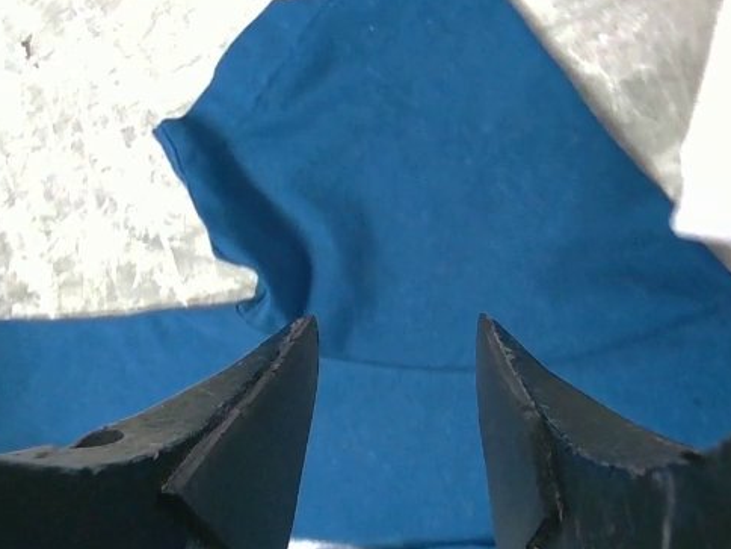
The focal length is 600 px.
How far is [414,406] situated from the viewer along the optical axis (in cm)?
25.8

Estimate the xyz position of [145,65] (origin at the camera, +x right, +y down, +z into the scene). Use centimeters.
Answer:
(-10.7, -10.2, 29.6)

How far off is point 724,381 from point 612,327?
0.041m

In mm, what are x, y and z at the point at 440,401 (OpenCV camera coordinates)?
(32, 54, 251)

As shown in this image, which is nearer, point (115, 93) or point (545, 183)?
point (545, 183)

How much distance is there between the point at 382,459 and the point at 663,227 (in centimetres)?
15.7

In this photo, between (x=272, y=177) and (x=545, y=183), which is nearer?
(x=545, y=183)

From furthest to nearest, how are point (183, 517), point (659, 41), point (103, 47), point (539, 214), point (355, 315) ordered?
point (103, 47)
point (355, 315)
point (539, 214)
point (659, 41)
point (183, 517)

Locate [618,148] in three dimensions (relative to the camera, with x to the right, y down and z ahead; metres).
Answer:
(0.087, -0.043, 0.197)

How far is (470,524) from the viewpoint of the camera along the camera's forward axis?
25.6 cm

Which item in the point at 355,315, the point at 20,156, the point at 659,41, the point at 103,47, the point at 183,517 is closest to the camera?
the point at 183,517

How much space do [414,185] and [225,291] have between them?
117 mm

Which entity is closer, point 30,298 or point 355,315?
point 355,315

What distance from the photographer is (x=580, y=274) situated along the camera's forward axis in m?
0.211

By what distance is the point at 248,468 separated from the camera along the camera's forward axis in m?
0.093

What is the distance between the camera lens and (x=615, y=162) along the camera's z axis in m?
0.198

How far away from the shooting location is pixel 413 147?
0.234 m

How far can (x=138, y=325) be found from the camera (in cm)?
33.3

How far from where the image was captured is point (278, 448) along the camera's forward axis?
0.366 feet

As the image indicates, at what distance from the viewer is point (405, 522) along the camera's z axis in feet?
0.890

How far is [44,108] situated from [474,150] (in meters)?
0.250

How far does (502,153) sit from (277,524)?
155mm

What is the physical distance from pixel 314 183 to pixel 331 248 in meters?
0.029
